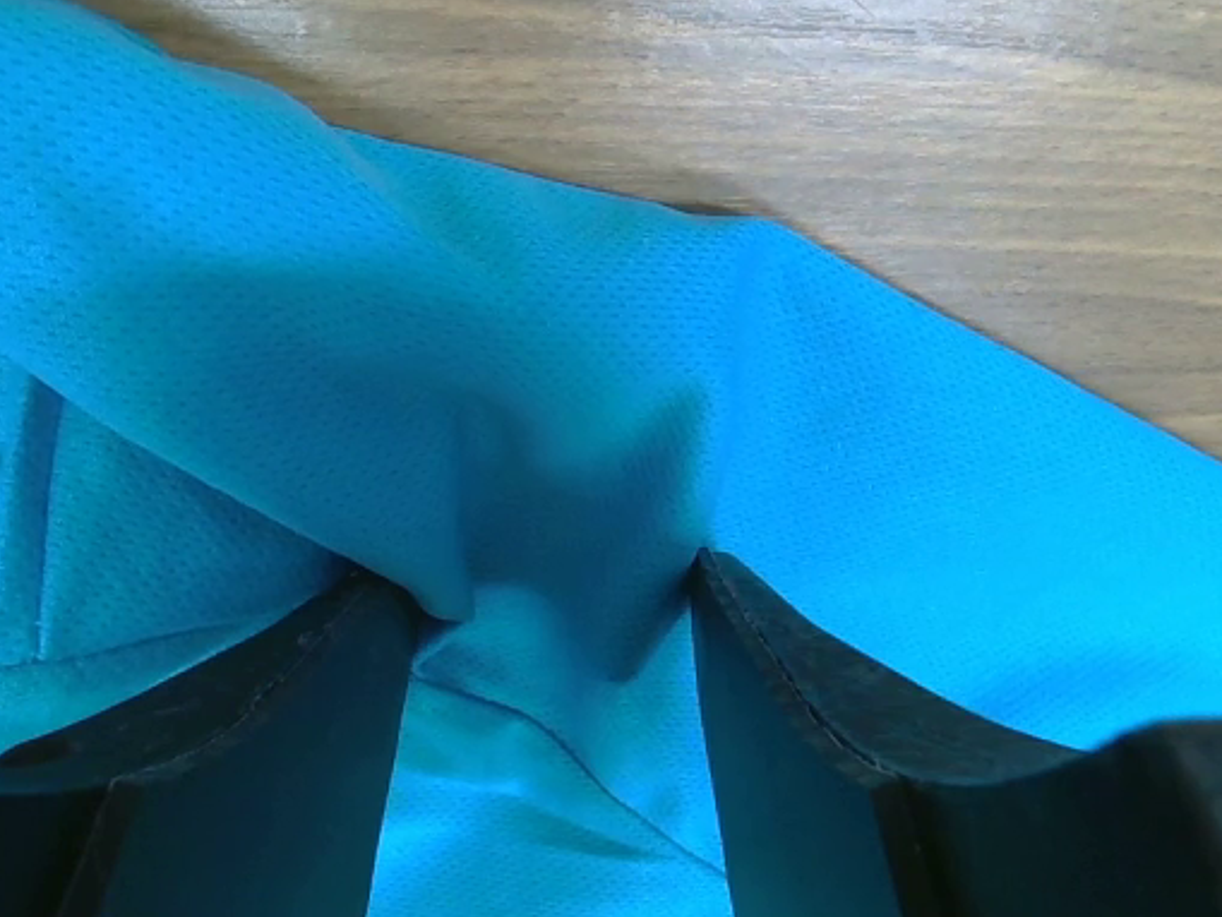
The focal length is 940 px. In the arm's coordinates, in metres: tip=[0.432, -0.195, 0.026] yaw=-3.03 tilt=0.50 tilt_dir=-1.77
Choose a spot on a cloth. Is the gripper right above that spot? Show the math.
Cloth: pixel (174, 344)
Going straight down, the gripper lands at: (550, 567)
Gap right in the image ≈ -0.047 m
Gap up in the image ≈ 0.042 m
Image right, in the arm's axes = (cos(yaw), sin(yaw)) = (cos(-3.03), sin(-3.03)) = (-0.994, -0.111)
Image up, in the arm's axes = (-sin(yaw), cos(yaw)) = (0.111, -0.994)
Move = gap right × image right + gap up × image up = -0.047 × (-0.994, -0.111) + 0.042 × (0.111, -0.994) = (0.051, -0.037) m
New position = tip + move = (0.432, -0.195) + (0.051, -0.037) = (0.483, -0.232) m
Distance to move = √(0.051² + (-0.037)²) = 0.063 m
Lined up (within 0.02 m)? 0.063 ≥ 0.02, so no
